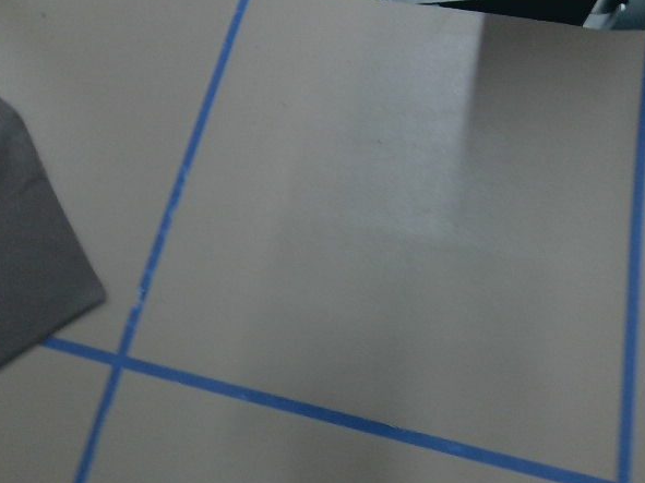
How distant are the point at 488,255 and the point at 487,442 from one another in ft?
0.484

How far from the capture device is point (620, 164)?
1.450ft

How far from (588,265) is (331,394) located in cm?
23.7

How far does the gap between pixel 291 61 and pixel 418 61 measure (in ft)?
0.411

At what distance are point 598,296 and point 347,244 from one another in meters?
0.209

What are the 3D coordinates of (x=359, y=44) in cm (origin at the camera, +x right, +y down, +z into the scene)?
(3.7, -19.8, 50.3)

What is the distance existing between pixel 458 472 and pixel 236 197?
0.962 ft

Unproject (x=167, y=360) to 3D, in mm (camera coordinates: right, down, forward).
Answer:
(-131, 100, 427)

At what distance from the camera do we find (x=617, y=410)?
0.386 m

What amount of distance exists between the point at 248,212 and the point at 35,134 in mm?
240

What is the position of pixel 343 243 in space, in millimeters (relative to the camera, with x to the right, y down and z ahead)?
(18, 2, 443)

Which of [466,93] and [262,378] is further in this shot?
[466,93]

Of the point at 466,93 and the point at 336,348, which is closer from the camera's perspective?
the point at 336,348

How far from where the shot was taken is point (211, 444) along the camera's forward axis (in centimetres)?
40.4

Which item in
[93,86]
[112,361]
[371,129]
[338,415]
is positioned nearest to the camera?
[338,415]

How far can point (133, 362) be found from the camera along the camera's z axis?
0.428 metres

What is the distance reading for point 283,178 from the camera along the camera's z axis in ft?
1.531

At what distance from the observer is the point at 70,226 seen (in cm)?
47.1

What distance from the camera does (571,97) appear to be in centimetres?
46.5

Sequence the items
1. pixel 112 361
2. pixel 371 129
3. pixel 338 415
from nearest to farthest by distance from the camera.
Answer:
pixel 338 415 → pixel 112 361 → pixel 371 129

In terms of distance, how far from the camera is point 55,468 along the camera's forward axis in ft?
1.341

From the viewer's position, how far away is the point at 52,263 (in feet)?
1.513

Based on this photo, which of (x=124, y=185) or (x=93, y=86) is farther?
(x=93, y=86)
